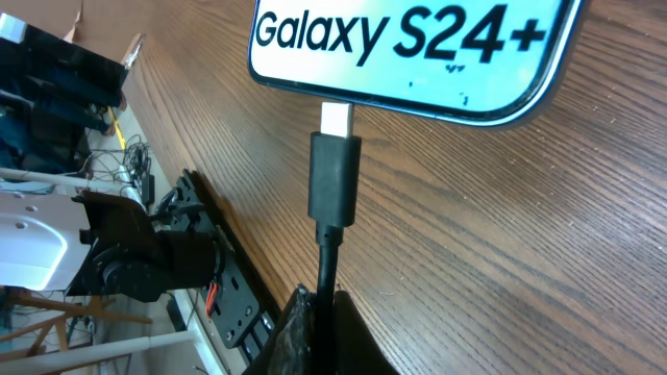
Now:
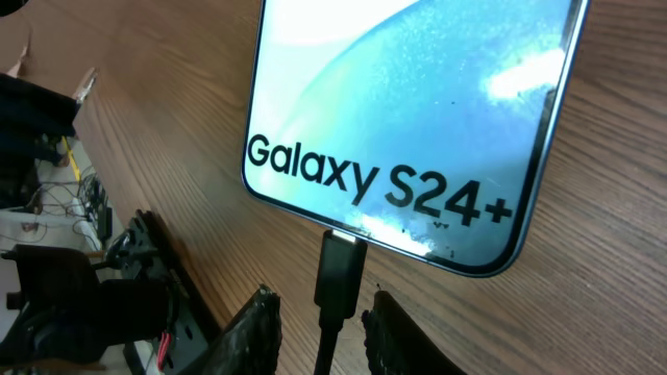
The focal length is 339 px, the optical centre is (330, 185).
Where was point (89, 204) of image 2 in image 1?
[133, 172]
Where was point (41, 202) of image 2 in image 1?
[91, 169]
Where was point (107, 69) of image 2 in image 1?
[153, 34]
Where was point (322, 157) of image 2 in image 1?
moved
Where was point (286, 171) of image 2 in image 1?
moved
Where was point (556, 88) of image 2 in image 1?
out of view
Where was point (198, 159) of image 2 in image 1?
[242, 120]
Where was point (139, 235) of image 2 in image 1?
[186, 192]
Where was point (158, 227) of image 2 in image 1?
[204, 186]
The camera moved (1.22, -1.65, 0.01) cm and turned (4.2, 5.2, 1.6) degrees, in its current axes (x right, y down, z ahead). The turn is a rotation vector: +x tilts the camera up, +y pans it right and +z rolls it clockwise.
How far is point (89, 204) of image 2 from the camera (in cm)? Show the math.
Match in image 1: (133, 172)
Lens distortion: small
Without the rotation = (133, 172) rotated by (-4.2, -5.2, -1.6) degrees = (89, 203)
Disparity in y = 203 − 204 = -1 px, too small to triangulate
Depth by eye ≈ 257.5 cm
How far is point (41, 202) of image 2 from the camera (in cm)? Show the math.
Match in image 1: (91, 169)
Lens distortion: small
Without the rotation = (91, 169) rotated by (-4.2, -5.2, -1.6) degrees = (42, 201)
Disparity in x = 42 − 41 = 1 px, too small to triangulate
Depth by eye ≈ 295.2 cm
